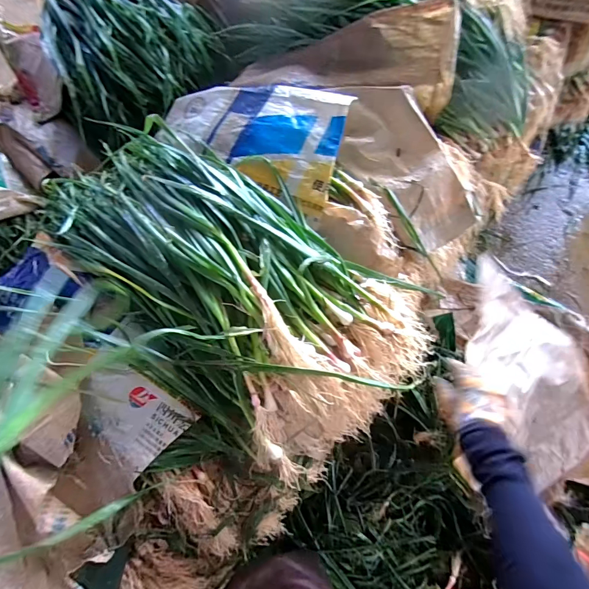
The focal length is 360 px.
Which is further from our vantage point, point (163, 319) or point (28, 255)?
point (28, 255)

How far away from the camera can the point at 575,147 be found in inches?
65.67

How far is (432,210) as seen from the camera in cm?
70.9

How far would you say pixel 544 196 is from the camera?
158.4 centimetres

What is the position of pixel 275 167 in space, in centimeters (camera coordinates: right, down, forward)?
(-3.7, -24.2, 68.8)

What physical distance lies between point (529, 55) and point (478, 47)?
0.24 metres

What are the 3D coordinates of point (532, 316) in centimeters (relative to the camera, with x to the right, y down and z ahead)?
(64.9, 5.9, 98.0)

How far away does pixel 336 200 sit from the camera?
2.244 ft

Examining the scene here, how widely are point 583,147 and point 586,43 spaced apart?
0.85m

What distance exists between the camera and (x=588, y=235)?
59.73 inches

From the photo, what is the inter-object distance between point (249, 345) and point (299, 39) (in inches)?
28.96

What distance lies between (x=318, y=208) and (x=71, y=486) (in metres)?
0.61

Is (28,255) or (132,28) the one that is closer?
(28,255)

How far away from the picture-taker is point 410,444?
3.376ft

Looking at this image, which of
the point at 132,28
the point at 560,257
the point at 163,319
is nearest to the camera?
the point at 163,319

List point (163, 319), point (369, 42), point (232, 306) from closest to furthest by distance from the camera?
1. point (232, 306)
2. point (163, 319)
3. point (369, 42)

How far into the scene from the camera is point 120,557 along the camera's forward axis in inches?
20.28

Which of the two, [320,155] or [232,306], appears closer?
[232,306]

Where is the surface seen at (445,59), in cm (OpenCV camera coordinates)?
(29.7, -46.3, 70.8)

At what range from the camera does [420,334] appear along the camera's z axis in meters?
0.58

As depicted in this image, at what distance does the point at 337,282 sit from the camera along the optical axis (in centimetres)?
60.1

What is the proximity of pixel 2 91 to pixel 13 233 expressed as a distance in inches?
21.06

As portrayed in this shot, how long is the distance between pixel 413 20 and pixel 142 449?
3.036 ft
